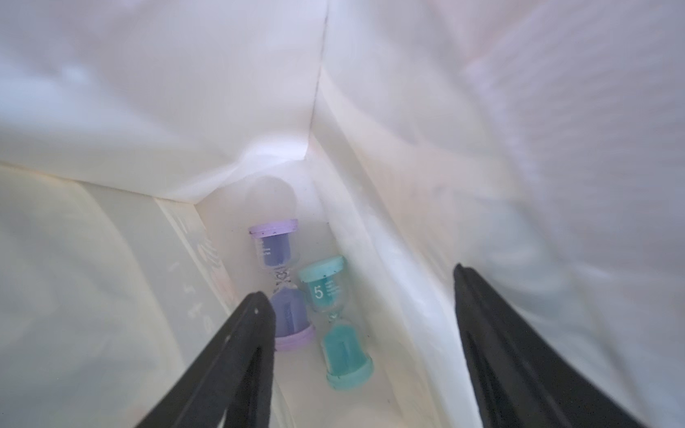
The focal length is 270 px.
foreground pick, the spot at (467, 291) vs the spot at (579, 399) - The spot at (579, 399).
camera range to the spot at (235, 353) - 7.0 cm.
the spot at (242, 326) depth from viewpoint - 7.4 cm.
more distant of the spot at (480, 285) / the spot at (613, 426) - The spot at (480, 285).
